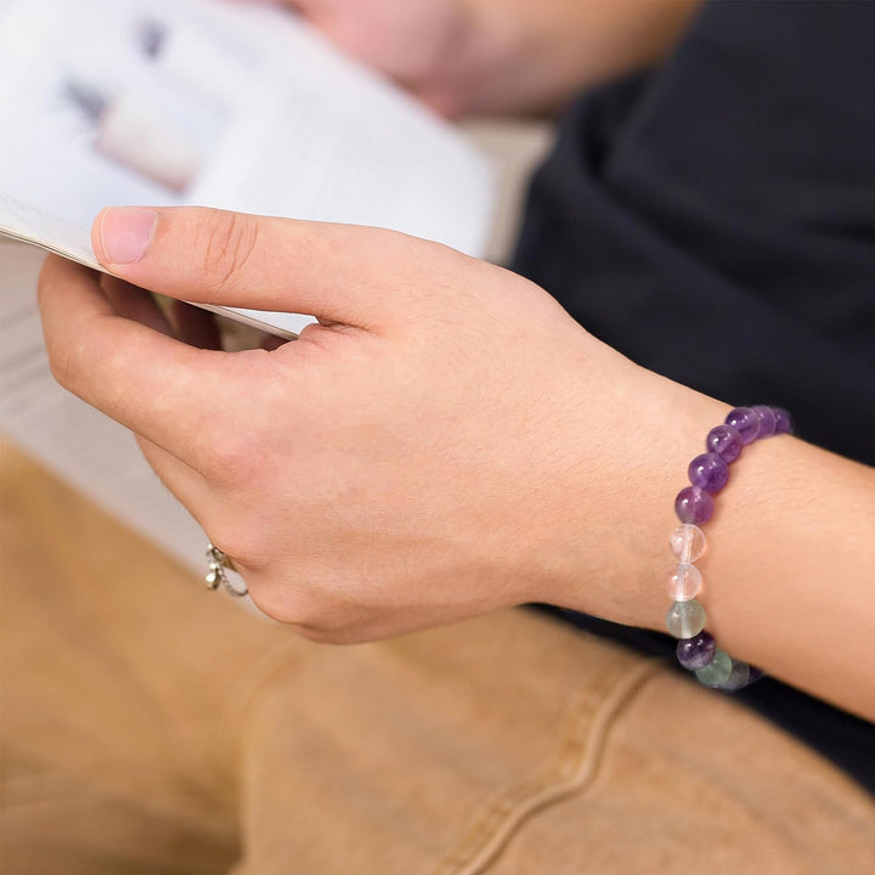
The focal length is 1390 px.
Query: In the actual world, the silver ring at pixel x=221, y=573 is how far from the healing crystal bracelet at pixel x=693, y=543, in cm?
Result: 10.3 centimetres.
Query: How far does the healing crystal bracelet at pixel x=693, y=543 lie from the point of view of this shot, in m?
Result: 0.287 metres.
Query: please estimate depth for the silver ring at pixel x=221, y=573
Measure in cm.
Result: 30.7 centimetres.
